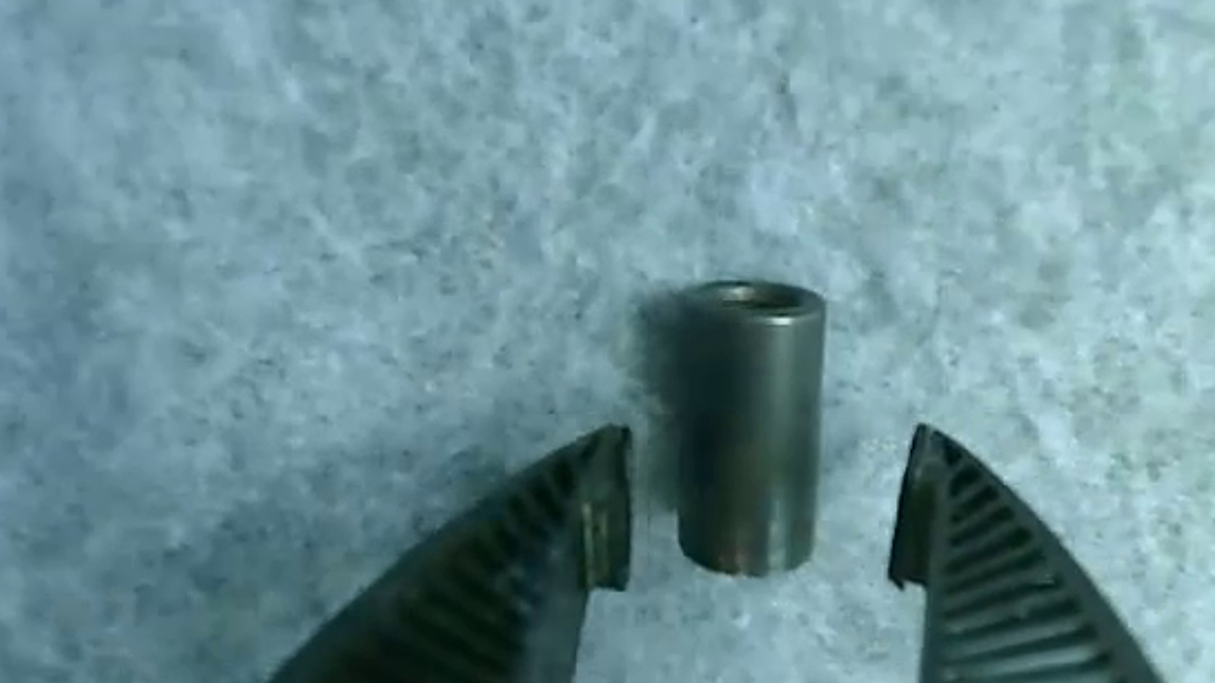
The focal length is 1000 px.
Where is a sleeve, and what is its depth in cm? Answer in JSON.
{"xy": [751, 430], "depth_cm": 12.1}
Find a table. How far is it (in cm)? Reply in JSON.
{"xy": [305, 3], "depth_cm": 12.0}
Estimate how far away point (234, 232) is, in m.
0.124
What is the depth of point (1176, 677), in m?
0.149
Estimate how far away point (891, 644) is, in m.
0.144
